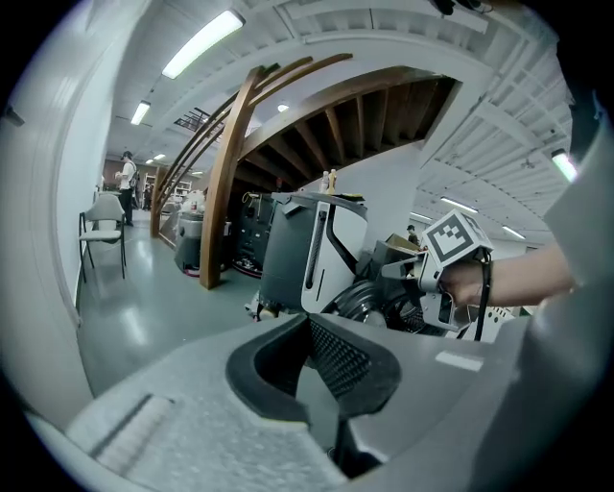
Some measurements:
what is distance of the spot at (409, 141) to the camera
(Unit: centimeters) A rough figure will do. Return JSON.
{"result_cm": 157}
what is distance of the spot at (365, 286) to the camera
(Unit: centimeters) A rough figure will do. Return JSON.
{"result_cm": 60}
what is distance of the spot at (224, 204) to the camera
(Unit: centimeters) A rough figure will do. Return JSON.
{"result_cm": 117}
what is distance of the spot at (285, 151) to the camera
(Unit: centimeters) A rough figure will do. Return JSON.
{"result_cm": 132}
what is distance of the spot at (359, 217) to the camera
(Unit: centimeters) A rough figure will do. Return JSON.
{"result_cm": 90}
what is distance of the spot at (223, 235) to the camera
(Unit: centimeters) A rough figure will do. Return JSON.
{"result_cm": 126}
